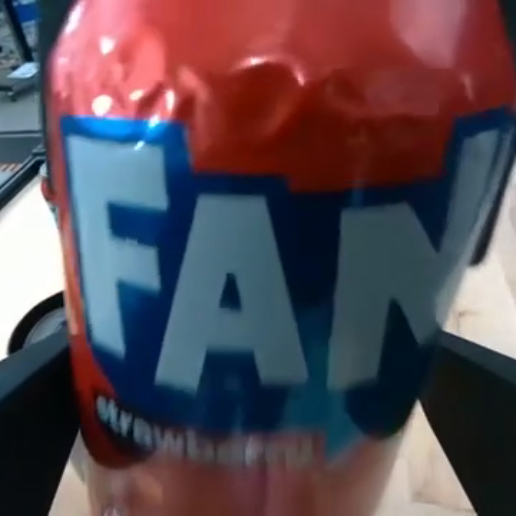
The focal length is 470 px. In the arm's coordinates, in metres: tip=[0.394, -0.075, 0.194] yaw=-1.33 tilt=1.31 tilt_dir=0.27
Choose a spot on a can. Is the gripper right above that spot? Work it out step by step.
Can: pixel (278, 245)
Where the gripper would land: below the image
Offset right in the image ≈ 0.004 m
Offset up in the image ≈ -0.030 m (measured in the arm's xy plane; from this camera angle, the point appears above the landing spot)
Image right, in the arm's axes = (cos(yaw), sin(yaw)) = (cos(-1.33), sin(-1.33)) = (0.238, -0.971)
Image up, in the arm's axes = (-sin(yaw), cos(yaw)) = (0.971, 0.238)
Move = offset right × image right + offset up × image up = 0.004 × (0.238, -0.971) + (-0.030) × (0.971, 0.238) = (-0.028, -0.011) m
Goal = tip + move = (0.394, -0.075) + (-0.028, -0.011) = (0.366, -0.086) m
Length of the move = √((-0.028)² + (-0.011)²) = 0.030 m
Lined up (within 0.02 m)? 0.030 ≥ 0.02, so no
